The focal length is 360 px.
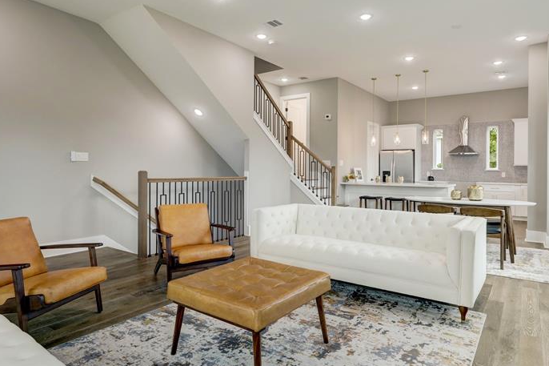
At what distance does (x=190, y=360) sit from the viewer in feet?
7.51

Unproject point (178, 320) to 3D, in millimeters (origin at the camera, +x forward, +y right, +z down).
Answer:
(2367, -623, 890)

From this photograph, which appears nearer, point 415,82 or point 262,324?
point 262,324

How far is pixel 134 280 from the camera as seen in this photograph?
390 cm

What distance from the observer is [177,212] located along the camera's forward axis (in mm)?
4040

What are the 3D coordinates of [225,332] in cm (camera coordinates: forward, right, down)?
(266, -36, 109)

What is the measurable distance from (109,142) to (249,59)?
276 cm

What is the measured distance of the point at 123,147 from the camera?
18.8ft

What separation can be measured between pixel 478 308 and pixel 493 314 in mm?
130

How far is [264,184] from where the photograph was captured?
6698 millimetres

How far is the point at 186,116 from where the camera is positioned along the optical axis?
261 inches

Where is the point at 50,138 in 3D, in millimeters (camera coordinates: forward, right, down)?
(4866, -3084, -613)

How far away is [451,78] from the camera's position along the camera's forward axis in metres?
8.14

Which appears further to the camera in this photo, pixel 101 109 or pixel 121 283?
pixel 101 109

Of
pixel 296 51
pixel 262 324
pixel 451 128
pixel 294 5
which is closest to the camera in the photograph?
pixel 262 324

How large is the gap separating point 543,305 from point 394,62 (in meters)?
5.05

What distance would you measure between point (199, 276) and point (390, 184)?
525 cm

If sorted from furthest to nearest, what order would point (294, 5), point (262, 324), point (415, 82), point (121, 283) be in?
point (415, 82), point (294, 5), point (121, 283), point (262, 324)

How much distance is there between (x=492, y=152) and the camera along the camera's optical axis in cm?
947

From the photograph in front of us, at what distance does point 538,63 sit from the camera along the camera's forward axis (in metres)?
5.95

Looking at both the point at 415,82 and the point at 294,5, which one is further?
the point at 415,82

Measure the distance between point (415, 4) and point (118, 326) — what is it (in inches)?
189

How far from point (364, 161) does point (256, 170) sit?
4.04 metres
